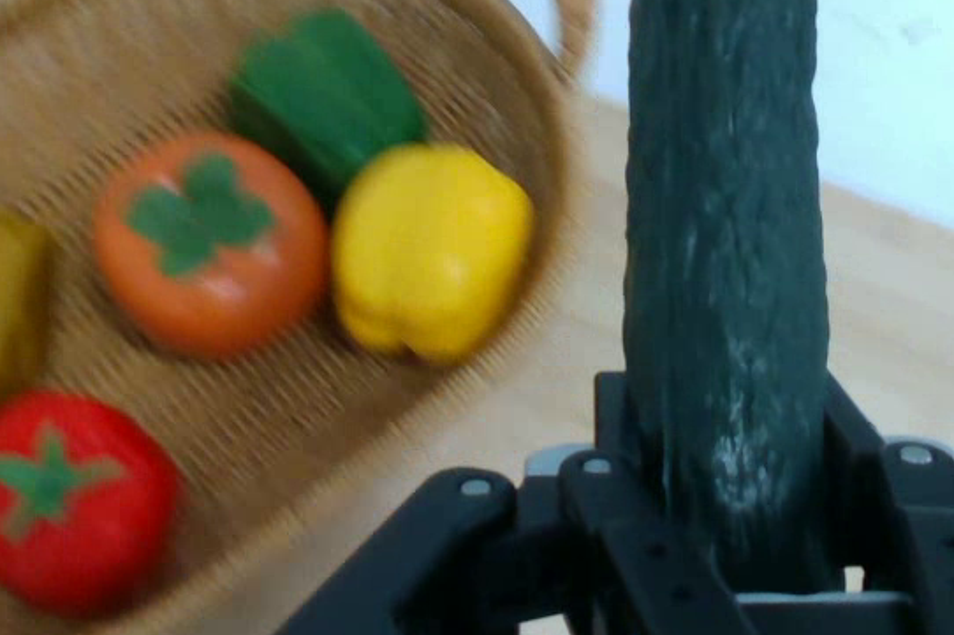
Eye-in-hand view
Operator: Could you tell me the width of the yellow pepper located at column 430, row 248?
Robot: The yellow pepper located at column 430, row 248 is approximately 3.0 inches in width.
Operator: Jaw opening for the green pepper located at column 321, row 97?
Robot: The real width of the green pepper located at column 321, row 97 is roughly 2.5 inches.
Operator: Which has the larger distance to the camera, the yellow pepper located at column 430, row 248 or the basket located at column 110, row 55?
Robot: Of the two, the yellow pepper located at column 430, row 248 and the basket located at column 110, row 55, the farther is the basket.
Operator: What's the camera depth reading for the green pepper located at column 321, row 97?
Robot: The photo places the green pepper located at column 321, row 97 at a depth of 17.3 inches.
